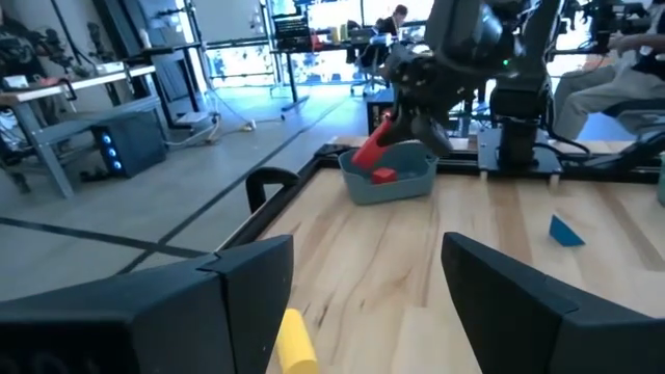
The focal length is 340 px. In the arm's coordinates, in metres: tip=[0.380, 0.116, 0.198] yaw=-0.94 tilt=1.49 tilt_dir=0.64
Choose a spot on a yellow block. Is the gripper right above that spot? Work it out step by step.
Yellow block: at (294, 343)
Spot straight below the gripper: below the picture
Offset right in the picture: about -0.064 m
Offset up in the picture: about 0.120 m
Picture right, in the arm's axes = (cos(yaw), sin(yaw)) = (cos(-0.94), sin(-0.94)) = (0.590, -0.808)
Picture up, in the arm's axes = (-sin(yaw), cos(yaw)) = (0.808, 0.590)
Move = offset right * picture right + offset up * picture up = -0.064 * (0.590, -0.808) + 0.120 * (0.808, 0.590) = (0.059, 0.123) m
Goal = tip + move = (0.380, 0.116) + (0.059, 0.123) = (0.439, 0.239) m
Distance to move = sqrt(0.059^2 + 0.123^2) = 0.136 m
Lined up (within 0.02 m)? 0.136 >= 0.02, so no
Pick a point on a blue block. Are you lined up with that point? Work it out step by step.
Blue block: at (562, 233)
Spot straight below the gripper: below the picture
Offset right in the picture: about 0.254 m
Offset up in the picture: about 0.263 m
Picture right, in the arm's axes = (cos(yaw), sin(yaw)) = (cos(-0.94), sin(-0.94)) = (0.590, -0.808)
Picture up, in the arm's axes = (-sin(yaw), cos(yaw)) = (0.808, 0.590)
Move = offset right * picture right + offset up * picture up = 0.254 * (0.590, -0.808) + 0.263 * (0.808, 0.590) = (0.362, -0.050) m
Goal = tip + move = (0.380, 0.116) + (0.362, -0.050) = (0.742, 0.066) m
Distance to move = sqrt(0.362^2 + (-0.050)^2) = 0.365 m
Lined up (within 0.02 m)? 0.365 >= 0.02, so no
